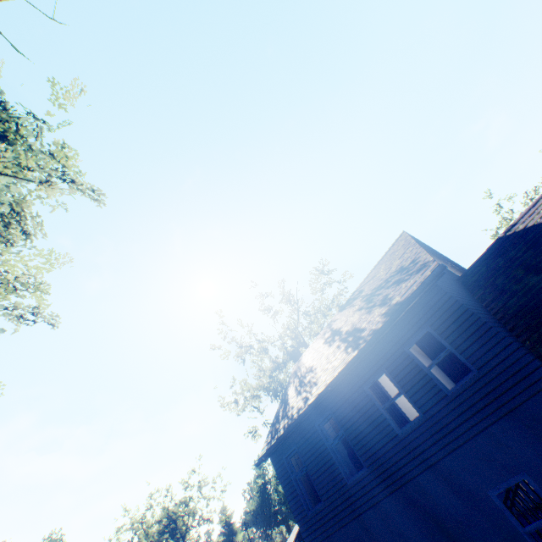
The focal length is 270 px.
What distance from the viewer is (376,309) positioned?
1029cm

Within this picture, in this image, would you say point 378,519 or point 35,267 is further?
point 378,519

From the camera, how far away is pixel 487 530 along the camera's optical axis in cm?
645

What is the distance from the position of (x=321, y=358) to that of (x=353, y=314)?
8.71ft

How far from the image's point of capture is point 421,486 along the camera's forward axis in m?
7.59

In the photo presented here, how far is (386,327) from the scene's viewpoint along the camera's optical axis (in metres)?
8.56

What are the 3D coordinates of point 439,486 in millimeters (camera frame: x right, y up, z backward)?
(4519, -5794, -7285)

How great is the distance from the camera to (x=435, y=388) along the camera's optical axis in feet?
25.2

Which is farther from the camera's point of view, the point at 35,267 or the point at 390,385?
the point at 390,385

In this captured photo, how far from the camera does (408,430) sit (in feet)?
26.3

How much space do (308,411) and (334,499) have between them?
288cm

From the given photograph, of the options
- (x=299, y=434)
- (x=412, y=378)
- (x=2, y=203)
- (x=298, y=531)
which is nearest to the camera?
(x=412, y=378)

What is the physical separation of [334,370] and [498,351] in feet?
16.7

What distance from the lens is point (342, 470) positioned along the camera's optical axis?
9.45 m

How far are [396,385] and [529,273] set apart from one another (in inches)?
212

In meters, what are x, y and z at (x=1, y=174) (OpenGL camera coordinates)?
(-8.42, 3.03, -8.46)

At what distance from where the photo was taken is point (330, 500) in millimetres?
9586

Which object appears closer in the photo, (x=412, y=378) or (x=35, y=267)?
(x=35, y=267)

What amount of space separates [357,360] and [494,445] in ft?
12.5

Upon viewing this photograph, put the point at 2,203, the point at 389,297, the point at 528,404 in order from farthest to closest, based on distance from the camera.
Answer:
the point at 2,203 > the point at 389,297 > the point at 528,404

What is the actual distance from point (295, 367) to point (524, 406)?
12.7 metres

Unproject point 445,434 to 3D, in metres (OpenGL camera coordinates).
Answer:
(4.73, -4.44, -7.34)

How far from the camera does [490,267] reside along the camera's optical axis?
10391mm
